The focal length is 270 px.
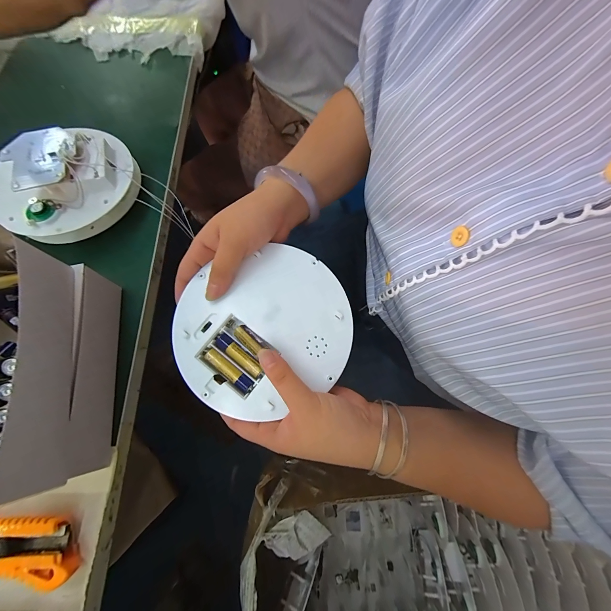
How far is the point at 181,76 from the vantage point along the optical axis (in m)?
0.45

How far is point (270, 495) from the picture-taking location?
0.34m

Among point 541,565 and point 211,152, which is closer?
point 541,565

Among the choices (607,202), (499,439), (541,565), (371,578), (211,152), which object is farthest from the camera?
(211,152)

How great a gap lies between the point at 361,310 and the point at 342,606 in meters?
0.50

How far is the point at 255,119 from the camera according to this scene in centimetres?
59.2

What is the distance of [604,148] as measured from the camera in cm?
12.3

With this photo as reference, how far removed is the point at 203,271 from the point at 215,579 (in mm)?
930

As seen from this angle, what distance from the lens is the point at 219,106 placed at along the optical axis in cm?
74.0

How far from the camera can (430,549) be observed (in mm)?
431

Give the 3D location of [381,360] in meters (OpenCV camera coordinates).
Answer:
(0.112, 0.081, 0.392)

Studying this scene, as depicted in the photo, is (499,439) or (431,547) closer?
(499,439)

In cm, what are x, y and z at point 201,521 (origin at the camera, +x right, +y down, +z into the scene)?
(-31.4, 64.9, 80.3)

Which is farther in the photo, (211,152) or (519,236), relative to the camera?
(211,152)

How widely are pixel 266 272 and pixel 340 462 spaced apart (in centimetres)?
16.5

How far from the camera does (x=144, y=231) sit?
1.048ft

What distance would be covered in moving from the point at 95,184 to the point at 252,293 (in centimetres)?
21.7

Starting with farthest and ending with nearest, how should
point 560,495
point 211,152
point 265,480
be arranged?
1. point 211,152
2. point 265,480
3. point 560,495

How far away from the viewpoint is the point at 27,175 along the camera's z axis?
0.27m

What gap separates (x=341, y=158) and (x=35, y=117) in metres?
0.48

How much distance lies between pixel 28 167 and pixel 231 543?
0.99m

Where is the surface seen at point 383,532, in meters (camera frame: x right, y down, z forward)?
(0.141, 0.408, 0.480)

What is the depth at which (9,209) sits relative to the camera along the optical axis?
279 millimetres
